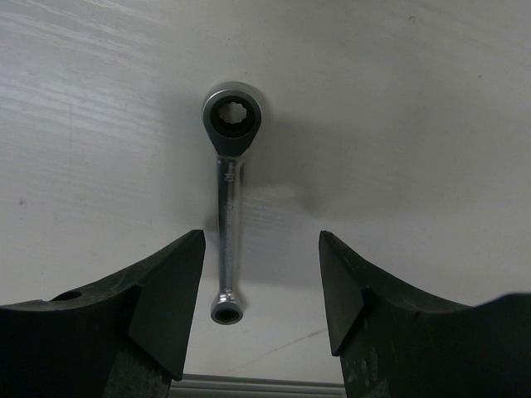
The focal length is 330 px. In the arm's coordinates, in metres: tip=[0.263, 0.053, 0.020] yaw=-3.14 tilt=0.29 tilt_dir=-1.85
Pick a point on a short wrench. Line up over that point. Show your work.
Short wrench: at (226, 208)
Where the gripper would land: (259, 226)
Offset right in the picture ≈ -0.014 m
Offset up in the picture ≈ 0.015 m
Picture right, in the arm's axes = (cos(yaw), sin(yaw)) = (cos(-3.14), sin(-3.14)) = (-1.000, -0.002)
Picture up, in the arm's axes = (-sin(yaw), cos(yaw)) = (0.002, -1.000)
Move = offset right * picture right + offset up * picture up = -0.014 * (-1.000, -0.002) + 0.015 * (0.002, -1.000) = (0.014, -0.015) m
Goal = tip + move = (0.263, 0.053) + (0.014, -0.015) = (0.277, 0.038) m
Distance to move = sqrt(0.014^2 + (-0.015)^2) = 0.021 m
Already lined up (within 0.02 m)? 0.021 >= 0.02, so no
